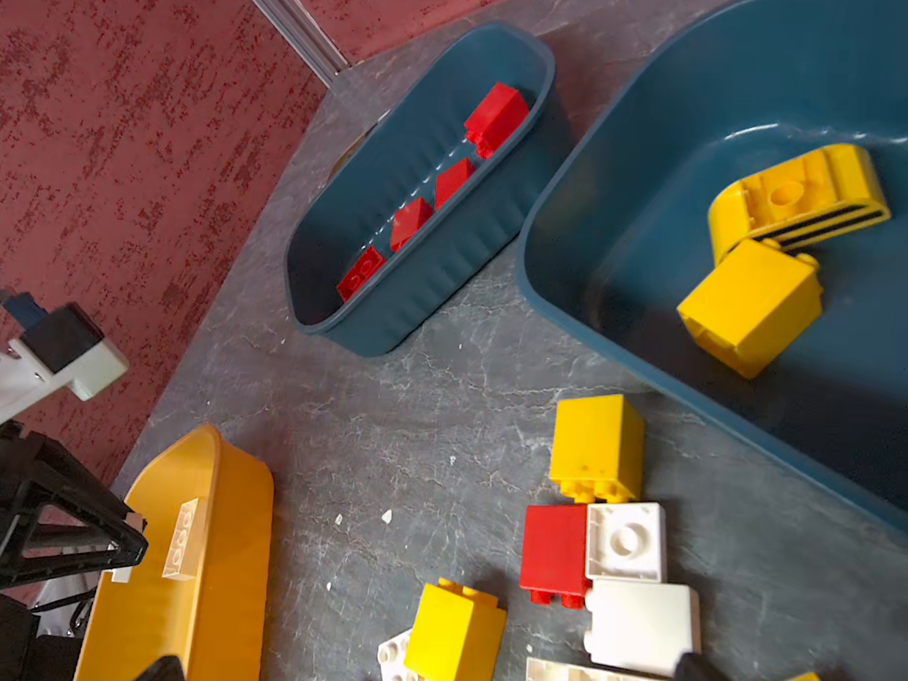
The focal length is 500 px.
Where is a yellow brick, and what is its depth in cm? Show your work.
Location: (596, 460)
Edge pixels: (595, 500), (597, 397)
Size in the image = √((597 − 595)² + (500 − 397)²) = 103 px
True size ≈ 4.4 cm
Depth = focal length × true size / size in the image = 500 × 4.4 / 103 = 21.4 cm
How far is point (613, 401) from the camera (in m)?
0.23
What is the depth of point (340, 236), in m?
0.47
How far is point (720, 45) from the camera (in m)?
0.23
